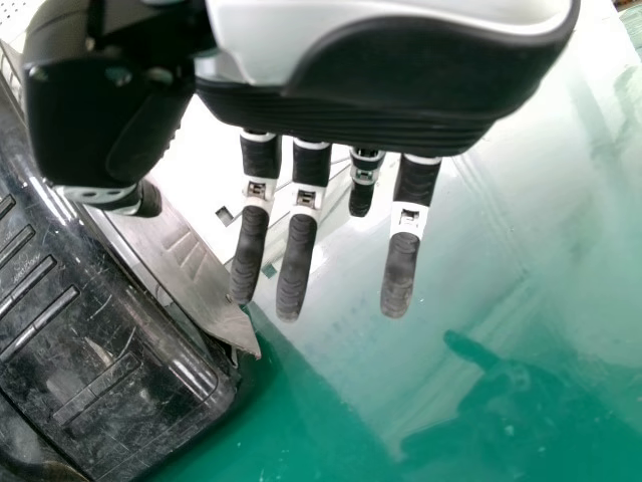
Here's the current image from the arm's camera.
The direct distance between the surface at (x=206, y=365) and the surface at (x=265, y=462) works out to two inches.
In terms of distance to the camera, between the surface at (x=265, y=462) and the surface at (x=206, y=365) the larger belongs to the surface at (x=206, y=365).
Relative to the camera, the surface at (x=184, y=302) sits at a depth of eight inches.
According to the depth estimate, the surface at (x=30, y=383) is five inches from the camera.
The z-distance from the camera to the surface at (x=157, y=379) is six inches.
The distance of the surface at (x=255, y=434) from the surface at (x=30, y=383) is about five inches.
